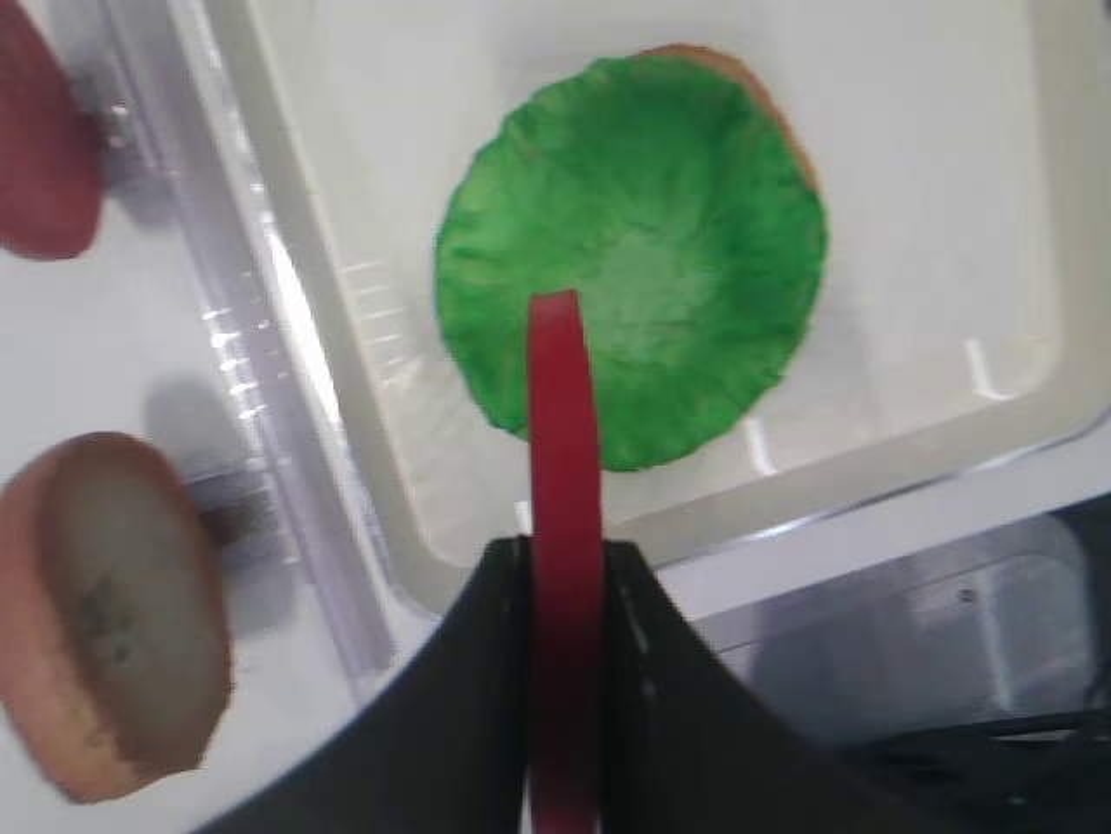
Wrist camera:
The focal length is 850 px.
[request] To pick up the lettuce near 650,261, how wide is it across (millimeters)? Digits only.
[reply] 119
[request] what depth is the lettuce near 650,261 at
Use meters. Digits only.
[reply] 0.259
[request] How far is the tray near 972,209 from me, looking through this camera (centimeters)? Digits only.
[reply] 28.1
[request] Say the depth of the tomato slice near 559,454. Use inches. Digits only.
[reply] 4.0
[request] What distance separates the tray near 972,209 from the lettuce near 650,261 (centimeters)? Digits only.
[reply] 11.2
